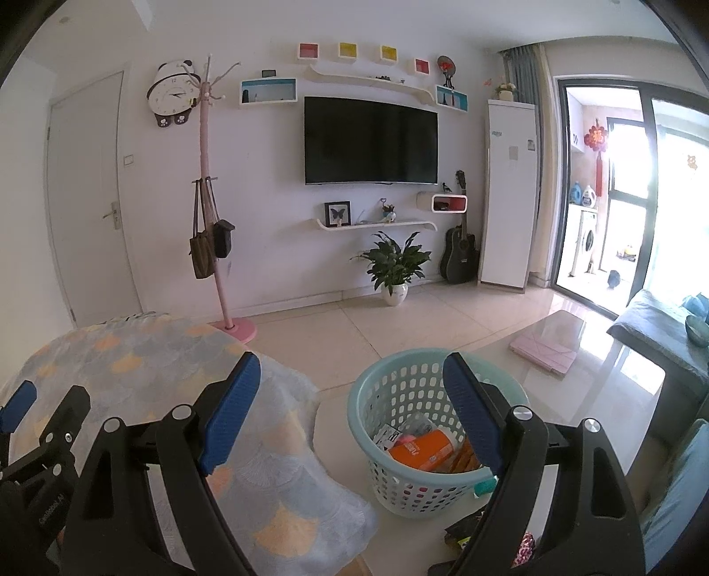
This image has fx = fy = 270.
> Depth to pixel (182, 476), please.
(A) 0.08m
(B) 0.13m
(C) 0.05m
(C) 0.05m
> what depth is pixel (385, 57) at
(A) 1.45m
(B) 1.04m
(A) 1.45m
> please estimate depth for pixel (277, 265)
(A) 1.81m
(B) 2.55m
(A) 1.81m
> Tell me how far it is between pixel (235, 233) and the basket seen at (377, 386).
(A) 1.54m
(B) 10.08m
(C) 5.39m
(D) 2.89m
(A) 1.54m
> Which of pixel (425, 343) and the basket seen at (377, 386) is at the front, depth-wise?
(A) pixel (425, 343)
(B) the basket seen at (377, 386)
(B) the basket seen at (377, 386)
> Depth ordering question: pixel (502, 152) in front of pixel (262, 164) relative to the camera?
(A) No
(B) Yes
(A) No
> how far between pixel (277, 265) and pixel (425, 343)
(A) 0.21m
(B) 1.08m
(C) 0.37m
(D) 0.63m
(B) 1.08m
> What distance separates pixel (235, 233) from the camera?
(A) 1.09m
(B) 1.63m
(B) 1.63m
